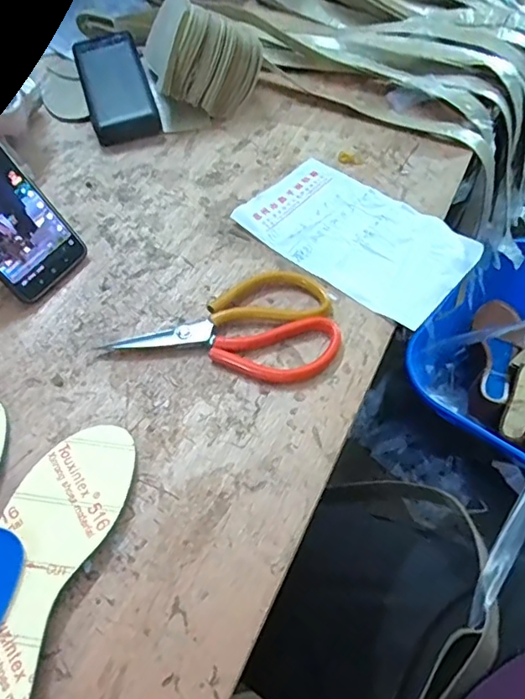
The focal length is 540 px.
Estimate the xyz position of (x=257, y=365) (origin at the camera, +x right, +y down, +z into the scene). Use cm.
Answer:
(-0.4, 1.2, 42.6)

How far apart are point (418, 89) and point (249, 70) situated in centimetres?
19.1

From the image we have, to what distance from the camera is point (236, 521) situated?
36.5 centimetres

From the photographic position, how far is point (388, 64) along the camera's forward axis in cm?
64.0

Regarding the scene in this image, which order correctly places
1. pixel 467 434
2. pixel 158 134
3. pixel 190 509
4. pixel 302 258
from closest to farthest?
pixel 190 509
pixel 302 258
pixel 158 134
pixel 467 434

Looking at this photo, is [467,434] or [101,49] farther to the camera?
[467,434]

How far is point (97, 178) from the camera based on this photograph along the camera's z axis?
0.576 m

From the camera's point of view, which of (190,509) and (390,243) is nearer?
(190,509)

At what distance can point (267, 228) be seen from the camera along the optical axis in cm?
52.0

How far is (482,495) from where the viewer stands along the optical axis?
106.3cm

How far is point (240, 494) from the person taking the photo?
37.5 centimetres

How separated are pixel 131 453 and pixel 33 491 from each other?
0.068m

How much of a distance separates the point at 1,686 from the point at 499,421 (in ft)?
3.141

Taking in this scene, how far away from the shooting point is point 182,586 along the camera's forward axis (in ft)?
1.120

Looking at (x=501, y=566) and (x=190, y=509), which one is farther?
(x=501, y=566)

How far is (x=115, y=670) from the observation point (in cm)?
31.8

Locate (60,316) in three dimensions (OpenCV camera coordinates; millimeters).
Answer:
(-174, -29, 469)

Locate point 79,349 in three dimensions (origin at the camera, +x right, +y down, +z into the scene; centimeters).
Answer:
(-15.1, 0.0, 44.9)

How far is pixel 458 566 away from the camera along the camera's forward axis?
444mm

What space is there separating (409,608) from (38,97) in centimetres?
67.5

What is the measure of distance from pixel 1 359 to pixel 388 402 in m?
0.879

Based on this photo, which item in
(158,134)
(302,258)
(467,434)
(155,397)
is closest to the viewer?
(155,397)

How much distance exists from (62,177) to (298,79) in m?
0.302
